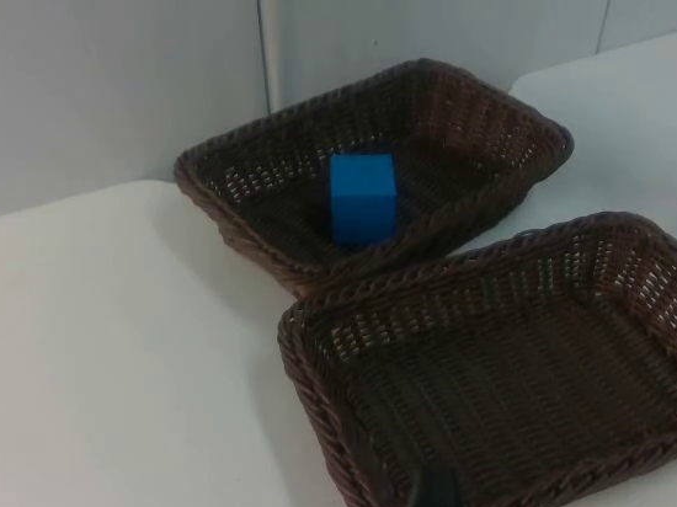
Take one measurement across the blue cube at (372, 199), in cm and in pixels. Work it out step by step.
True span: about 4.8 cm
Edge pixels: (331, 199), (395, 199)
Apparent span = 395 - 331 = 64 px
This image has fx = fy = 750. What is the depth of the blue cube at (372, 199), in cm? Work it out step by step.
Distance = focal length * true span / apparent span = 750 * 4.8 / 64 = 56.2 cm
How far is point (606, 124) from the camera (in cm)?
77.2
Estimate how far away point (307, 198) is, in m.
0.646
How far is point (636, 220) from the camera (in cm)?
56.1
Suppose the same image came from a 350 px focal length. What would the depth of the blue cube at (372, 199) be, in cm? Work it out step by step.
Distance = focal length * true span / apparent span = 350 * 4.8 / 64 = 26.2 cm
